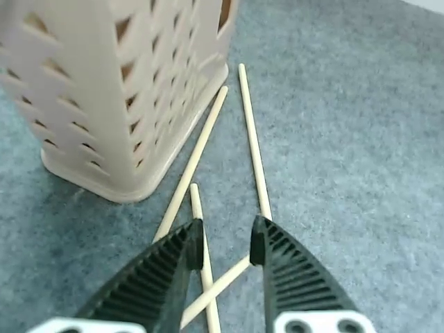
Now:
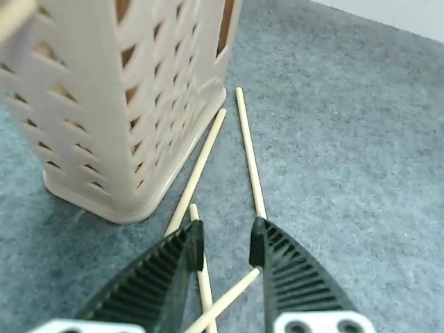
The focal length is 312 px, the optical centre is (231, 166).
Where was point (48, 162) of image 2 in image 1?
[45, 140]
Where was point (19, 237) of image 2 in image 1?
[19, 216]
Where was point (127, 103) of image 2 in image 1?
[124, 80]
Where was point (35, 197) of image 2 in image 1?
[34, 175]
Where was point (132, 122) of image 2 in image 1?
[129, 100]
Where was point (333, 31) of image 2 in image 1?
[340, 5]
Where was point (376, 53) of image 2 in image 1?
[385, 29]
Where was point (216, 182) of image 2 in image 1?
[217, 161]
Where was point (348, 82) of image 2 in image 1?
[355, 60]
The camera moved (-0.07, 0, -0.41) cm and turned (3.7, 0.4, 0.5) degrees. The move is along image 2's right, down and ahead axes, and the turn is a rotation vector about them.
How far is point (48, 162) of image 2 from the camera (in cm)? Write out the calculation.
Match in image 1: (45, 140)
Lens distortion: small
With the camera's turn undone = (45, 140) rotated by (-3.7, -0.4, -0.5) degrees = (42, 162)
Disparity in x = 42 - 48 = -6 px, too small to triangulate
Depth: about 16.7 cm
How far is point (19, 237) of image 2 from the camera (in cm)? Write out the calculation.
Match in image 1: (19, 216)
Lens distortion: small
With the camera's turn undone = (19, 216) rotated by (-3.7, -0.4, -0.5) degrees = (14, 239)
Disparity in x = 14 - 19 = -5 px, too small to triangulate
Depth: about 17.8 cm
